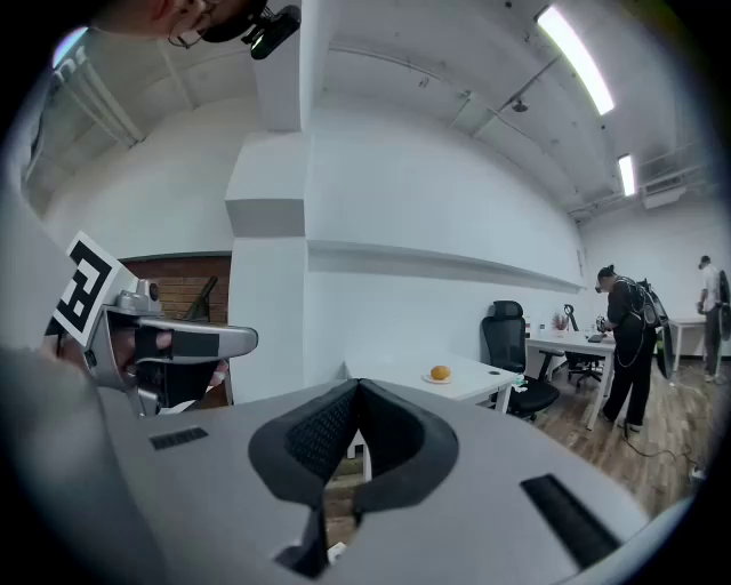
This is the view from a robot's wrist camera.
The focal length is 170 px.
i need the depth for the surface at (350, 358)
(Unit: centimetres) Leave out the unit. 106.9
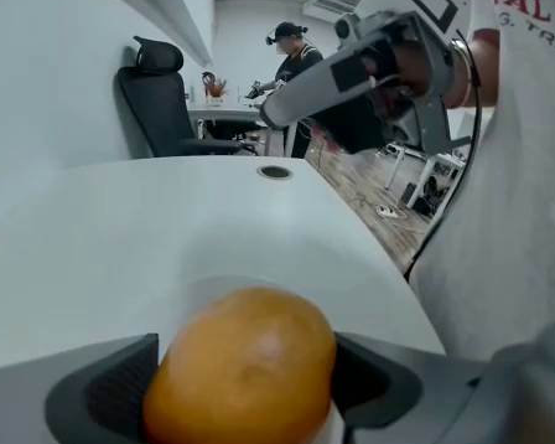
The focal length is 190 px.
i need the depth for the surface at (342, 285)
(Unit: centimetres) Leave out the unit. 16.3
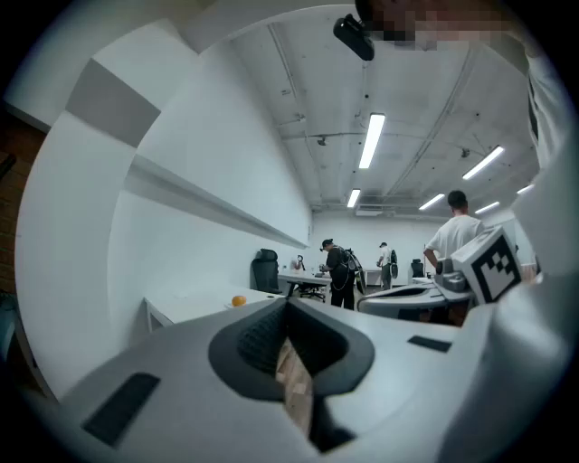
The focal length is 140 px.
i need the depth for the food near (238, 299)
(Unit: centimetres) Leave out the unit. 75.3
